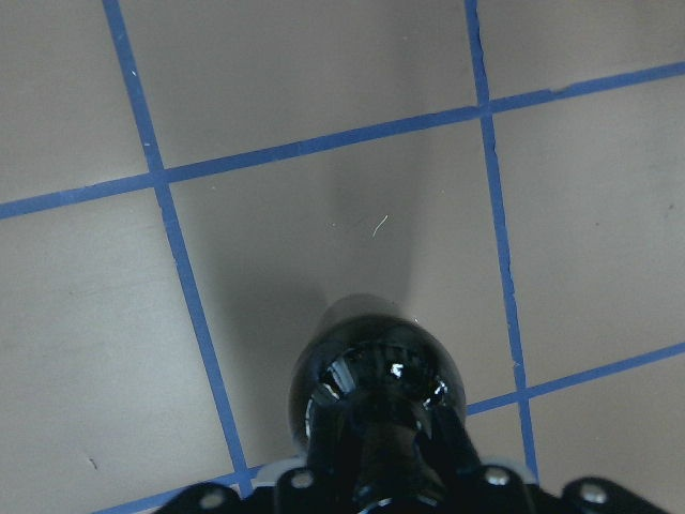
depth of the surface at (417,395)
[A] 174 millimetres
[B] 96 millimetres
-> [A]
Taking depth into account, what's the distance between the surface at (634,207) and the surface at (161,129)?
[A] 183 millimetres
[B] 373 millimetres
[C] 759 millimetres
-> [B]
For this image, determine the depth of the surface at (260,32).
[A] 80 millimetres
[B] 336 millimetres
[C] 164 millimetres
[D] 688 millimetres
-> [B]
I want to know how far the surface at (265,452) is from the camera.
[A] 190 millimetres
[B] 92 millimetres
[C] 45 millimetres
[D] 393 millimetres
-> [D]
